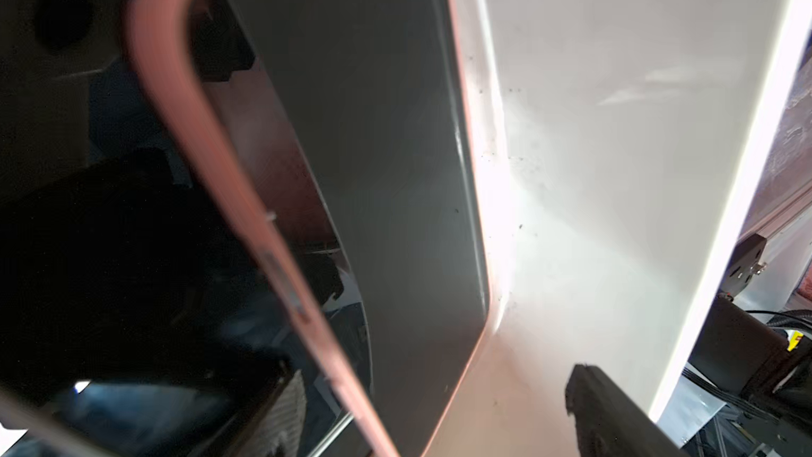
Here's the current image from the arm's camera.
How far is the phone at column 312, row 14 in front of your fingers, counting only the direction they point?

0.3 in ahead.

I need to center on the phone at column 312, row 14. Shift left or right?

Left!

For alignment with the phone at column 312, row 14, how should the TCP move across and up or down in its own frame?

Move the gripper 0.9 in to the left and 3.3 in up.

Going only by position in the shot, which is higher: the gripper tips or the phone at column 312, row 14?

In the shot, the phone at column 312, row 14 appears higher than the gripper tips.

